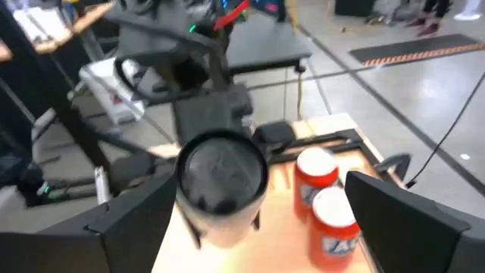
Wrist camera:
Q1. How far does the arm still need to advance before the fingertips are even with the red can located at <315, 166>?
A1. ~22.1cm.

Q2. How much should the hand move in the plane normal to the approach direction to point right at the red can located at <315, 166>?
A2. Right: 9.9cm; down: 10.8cm.

